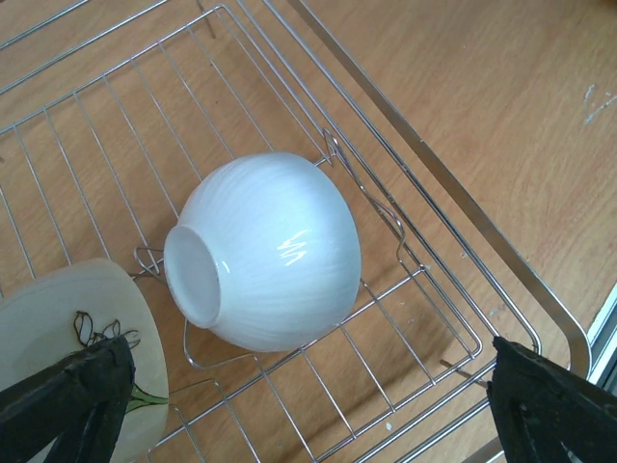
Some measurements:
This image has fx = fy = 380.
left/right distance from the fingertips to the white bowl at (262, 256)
Should be 2.2 centimetres to the left.
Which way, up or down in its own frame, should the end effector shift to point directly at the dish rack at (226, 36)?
It's up in the gripper's frame.
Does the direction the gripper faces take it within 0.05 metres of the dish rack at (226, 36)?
No
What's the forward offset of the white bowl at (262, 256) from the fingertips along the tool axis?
Still 8.0 centimetres.
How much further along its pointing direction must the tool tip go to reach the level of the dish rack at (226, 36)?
34.3 centimetres in the pointing direction.
